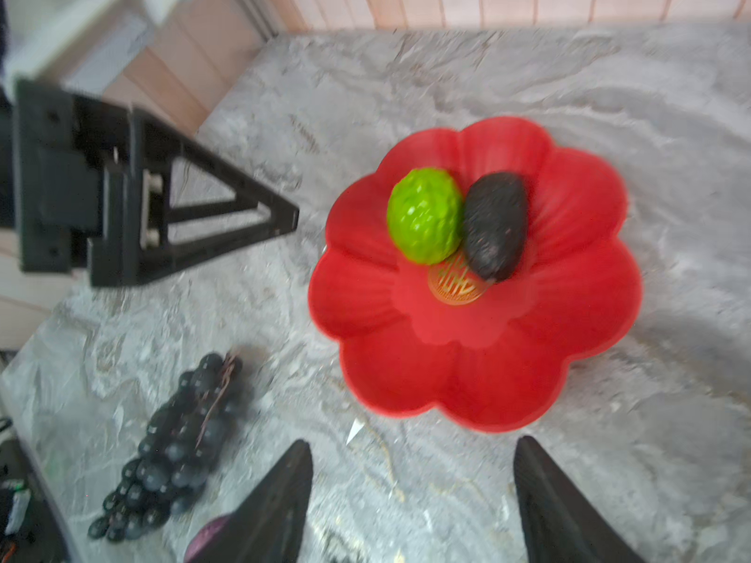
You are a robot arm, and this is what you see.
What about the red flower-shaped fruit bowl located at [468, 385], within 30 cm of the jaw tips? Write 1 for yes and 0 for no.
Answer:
1
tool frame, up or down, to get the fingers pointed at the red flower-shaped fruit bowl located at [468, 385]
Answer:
down
